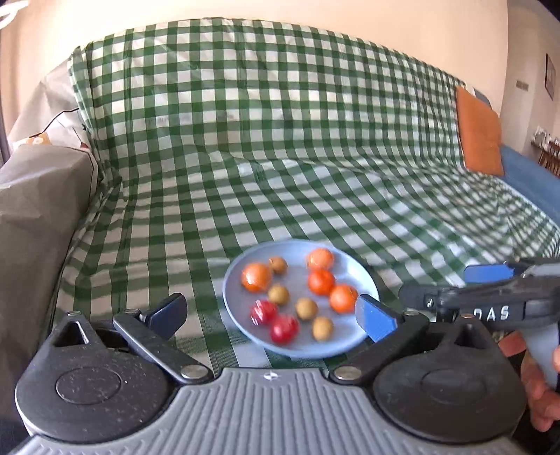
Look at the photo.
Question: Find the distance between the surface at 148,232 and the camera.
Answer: It's 417 mm away.

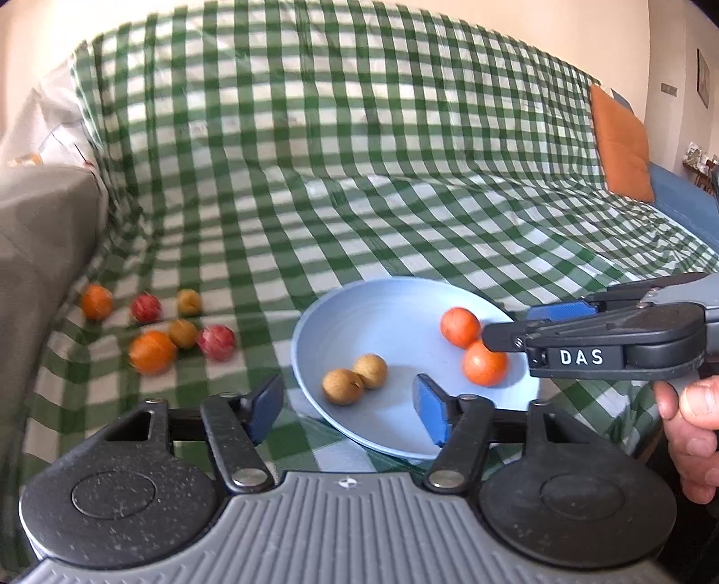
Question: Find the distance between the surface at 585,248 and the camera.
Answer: It's 425 mm away.

